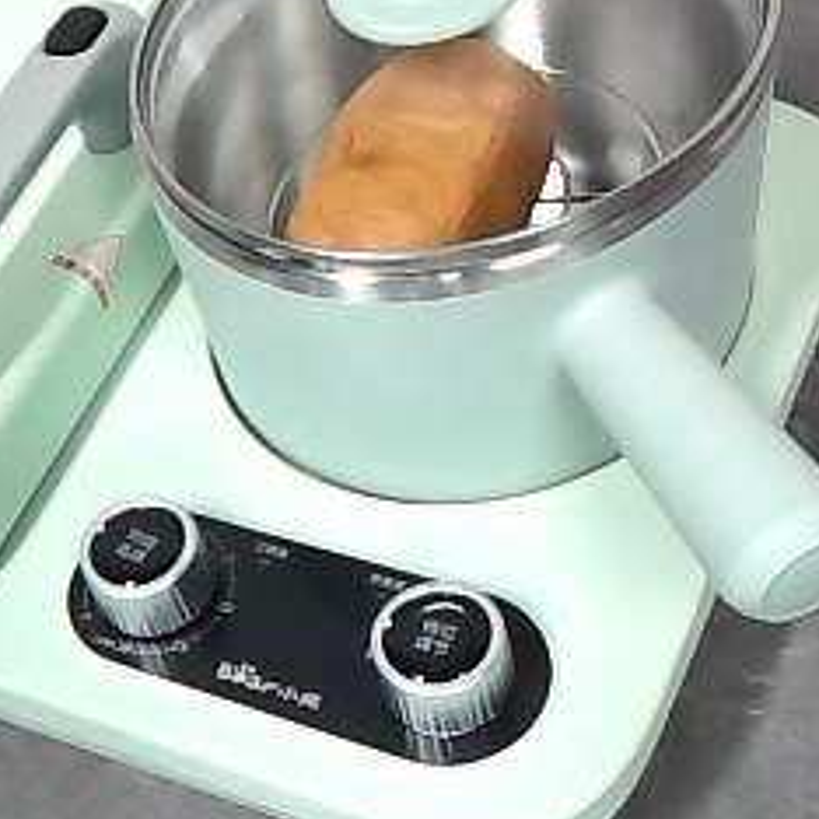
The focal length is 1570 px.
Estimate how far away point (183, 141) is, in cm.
40.5
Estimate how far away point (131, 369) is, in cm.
47.4
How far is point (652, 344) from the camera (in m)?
0.352
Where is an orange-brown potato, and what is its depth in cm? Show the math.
Pixel: (439, 148)
Edges: (341, 116), (530, 207)
Apparent span = √((530 - 341)² + (207 - 116)²) = 210 px
Actual span ≈ 5.1 cm
Distance from the camera = focal length × actual span / apparent span = 1570 × 5.1 / 210 = 38.1 cm
